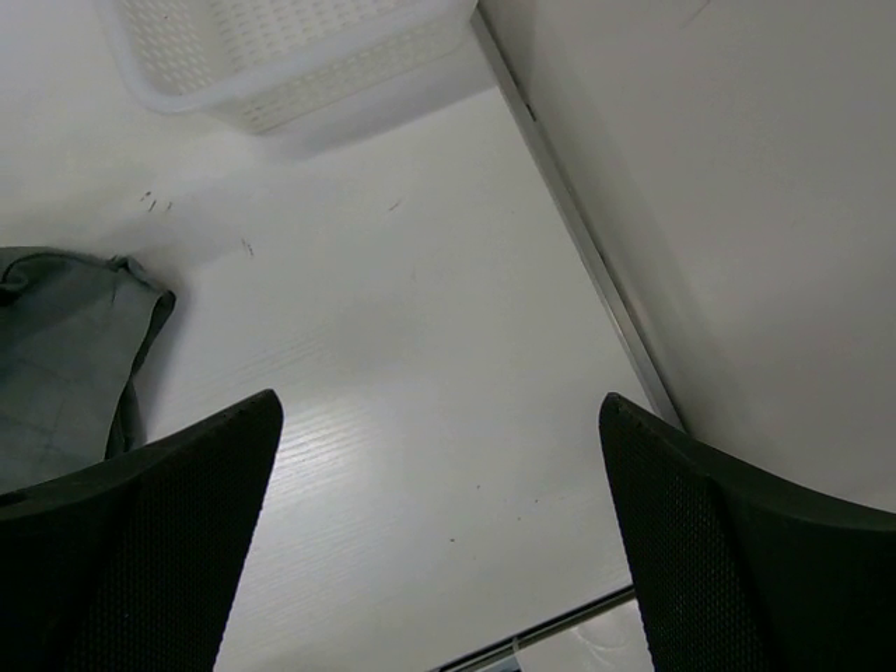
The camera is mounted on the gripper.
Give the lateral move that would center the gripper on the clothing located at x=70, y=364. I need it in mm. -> Left by 291 mm.
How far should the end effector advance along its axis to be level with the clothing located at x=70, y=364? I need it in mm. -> Roughly 163 mm.
